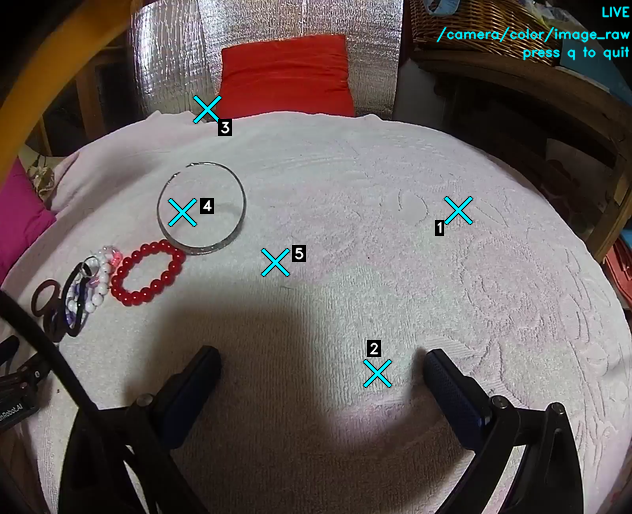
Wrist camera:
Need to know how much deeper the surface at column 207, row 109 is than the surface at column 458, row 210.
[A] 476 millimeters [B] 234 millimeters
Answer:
A
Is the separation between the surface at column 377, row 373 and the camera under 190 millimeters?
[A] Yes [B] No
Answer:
A
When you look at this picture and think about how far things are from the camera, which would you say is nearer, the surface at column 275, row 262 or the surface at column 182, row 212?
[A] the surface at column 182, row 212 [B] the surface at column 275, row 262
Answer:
B
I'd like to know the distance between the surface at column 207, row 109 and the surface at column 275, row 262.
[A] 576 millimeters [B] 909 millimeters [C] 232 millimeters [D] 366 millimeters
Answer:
B
